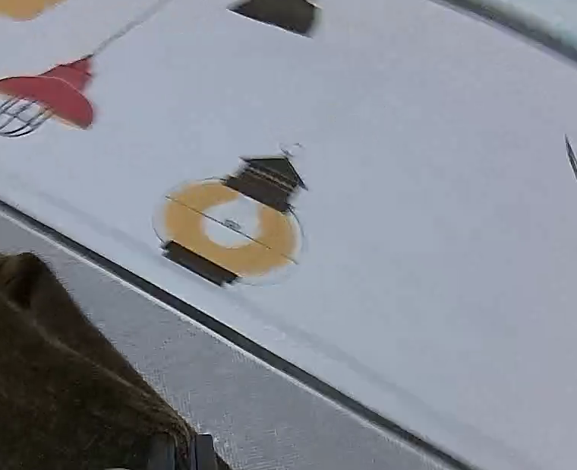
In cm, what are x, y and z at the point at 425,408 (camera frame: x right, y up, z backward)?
(5.7, -6.7, -21.7)

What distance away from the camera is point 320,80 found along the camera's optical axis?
337mm

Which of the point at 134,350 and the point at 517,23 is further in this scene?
the point at 517,23

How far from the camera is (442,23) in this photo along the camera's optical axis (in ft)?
1.310

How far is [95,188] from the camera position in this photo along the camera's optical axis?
0.267m

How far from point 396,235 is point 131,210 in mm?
126

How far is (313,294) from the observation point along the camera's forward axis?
24.3 centimetres

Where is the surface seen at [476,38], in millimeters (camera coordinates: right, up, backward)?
(144, 148, -394)

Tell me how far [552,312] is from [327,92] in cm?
17.5

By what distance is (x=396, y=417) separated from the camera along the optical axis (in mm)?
213

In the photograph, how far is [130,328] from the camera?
0.223m

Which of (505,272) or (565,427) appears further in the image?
(505,272)

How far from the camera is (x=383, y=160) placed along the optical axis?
300 mm

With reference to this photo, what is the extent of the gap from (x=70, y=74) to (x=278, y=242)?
175 millimetres

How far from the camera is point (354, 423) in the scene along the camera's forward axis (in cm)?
21.0

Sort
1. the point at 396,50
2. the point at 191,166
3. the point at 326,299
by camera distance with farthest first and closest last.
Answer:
1. the point at 396,50
2. the point at 191,166
3. the point at 326,299

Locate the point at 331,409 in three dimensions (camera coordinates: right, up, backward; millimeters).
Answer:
(18, -66, -212)

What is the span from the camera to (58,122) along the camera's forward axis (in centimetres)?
29.4

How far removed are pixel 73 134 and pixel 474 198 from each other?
21.7 centimetres

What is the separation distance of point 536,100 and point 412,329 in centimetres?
21.2

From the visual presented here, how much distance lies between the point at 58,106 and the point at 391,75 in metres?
0.203

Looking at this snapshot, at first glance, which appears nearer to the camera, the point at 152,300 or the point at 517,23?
the point at 152,300

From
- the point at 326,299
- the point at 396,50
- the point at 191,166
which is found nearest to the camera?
the point at 326,299
